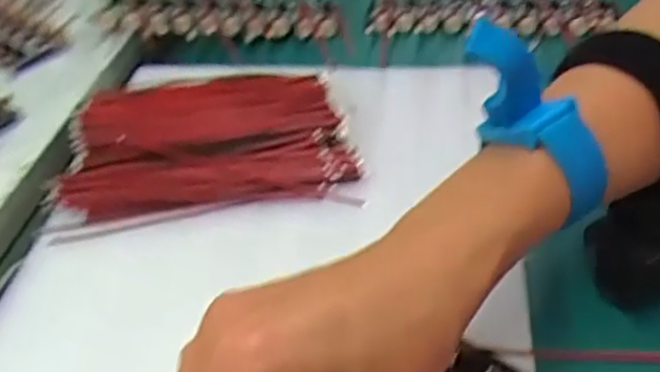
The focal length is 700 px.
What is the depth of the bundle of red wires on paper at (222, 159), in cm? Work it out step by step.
Edges: (47, 201), (357, 149)
True span: about 15.8 cm
Span in the image = sqrt((357 - 47)^2 + (201 - 149)^2) = 314 px
Distance = focal length * true span / span in the image = 700 * 15.8 / 314 = 35.2 cm
